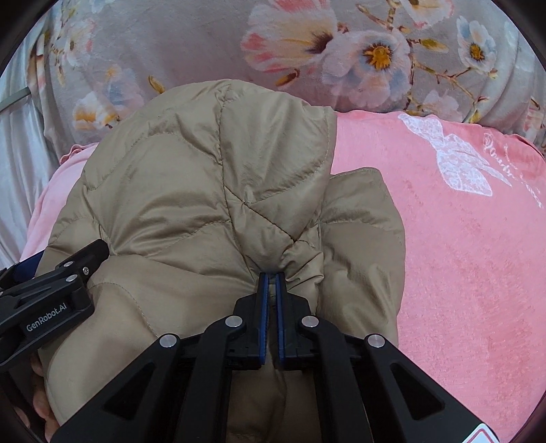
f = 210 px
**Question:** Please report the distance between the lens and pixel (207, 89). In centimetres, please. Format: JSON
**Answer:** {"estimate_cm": 14.1}

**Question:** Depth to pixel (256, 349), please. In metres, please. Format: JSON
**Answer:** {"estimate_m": 0.065}

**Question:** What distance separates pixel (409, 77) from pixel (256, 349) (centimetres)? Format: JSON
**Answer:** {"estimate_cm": 55.0}

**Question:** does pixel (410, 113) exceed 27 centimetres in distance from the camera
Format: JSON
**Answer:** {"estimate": true}

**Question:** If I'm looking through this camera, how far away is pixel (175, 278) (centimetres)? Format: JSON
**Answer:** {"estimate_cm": 10.0}

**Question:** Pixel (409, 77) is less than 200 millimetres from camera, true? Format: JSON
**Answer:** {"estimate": false}

